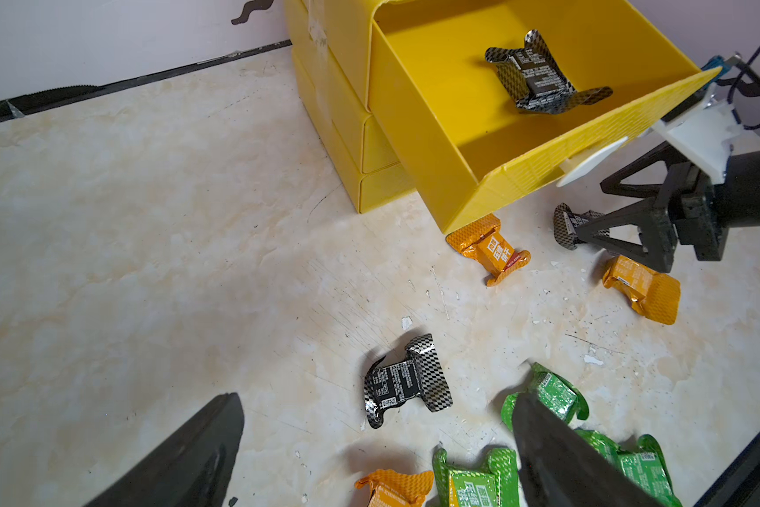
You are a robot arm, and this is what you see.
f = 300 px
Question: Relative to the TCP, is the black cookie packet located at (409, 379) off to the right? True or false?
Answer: true

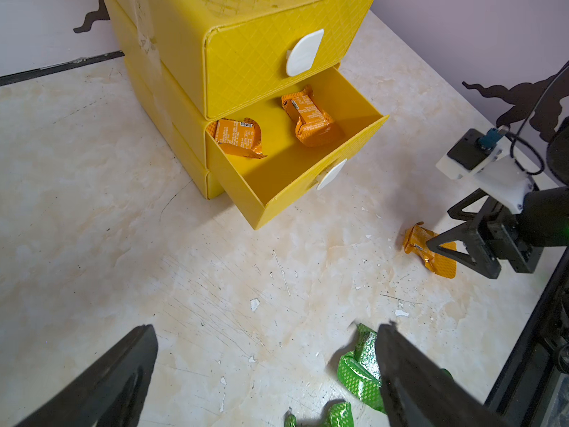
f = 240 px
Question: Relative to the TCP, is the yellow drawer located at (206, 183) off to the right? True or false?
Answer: false

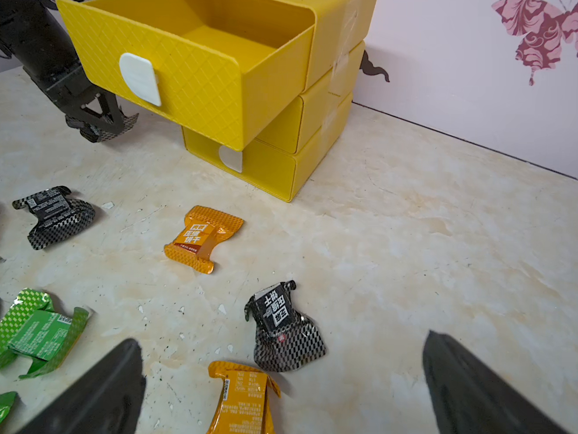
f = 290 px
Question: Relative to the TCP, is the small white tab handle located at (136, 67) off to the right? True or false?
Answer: false

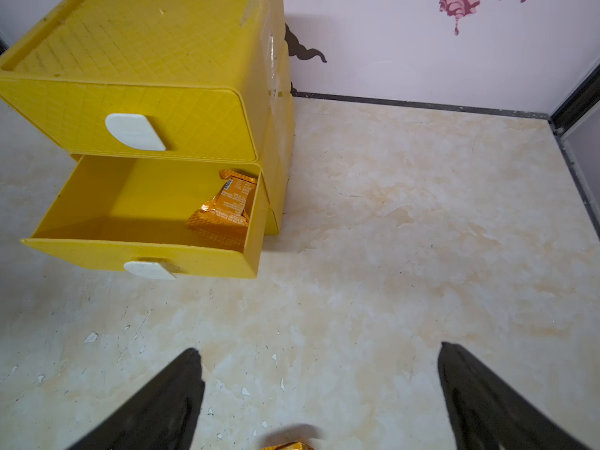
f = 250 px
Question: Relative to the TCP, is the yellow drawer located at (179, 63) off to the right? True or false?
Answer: false

